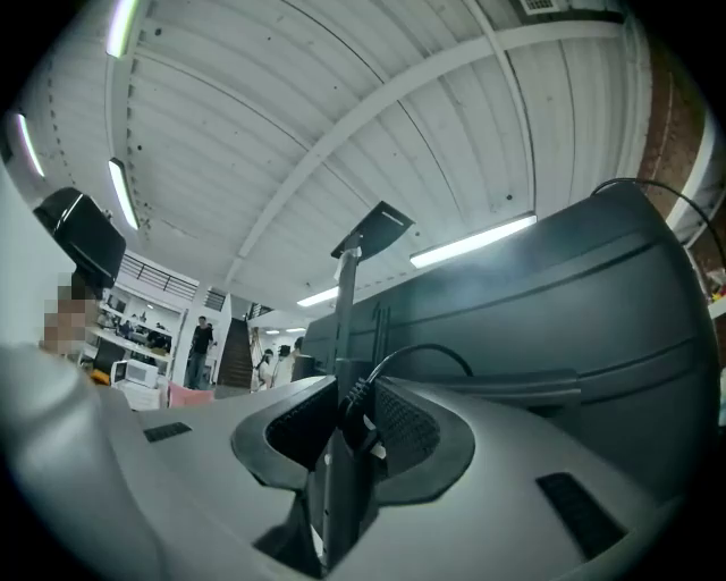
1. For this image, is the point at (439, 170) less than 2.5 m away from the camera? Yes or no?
yes
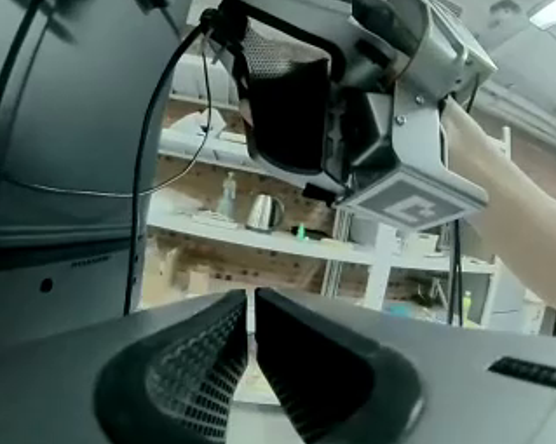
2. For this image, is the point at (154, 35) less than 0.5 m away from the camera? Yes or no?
yes
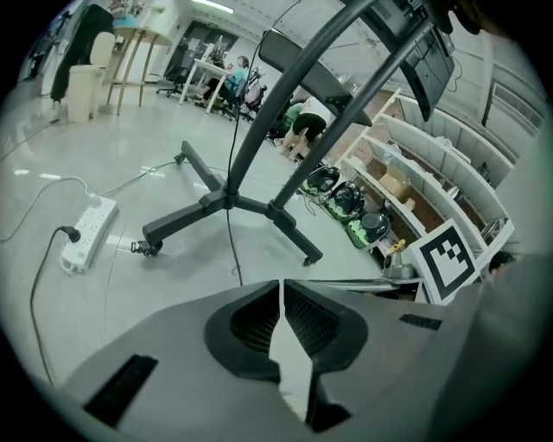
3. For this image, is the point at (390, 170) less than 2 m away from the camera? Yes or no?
yes
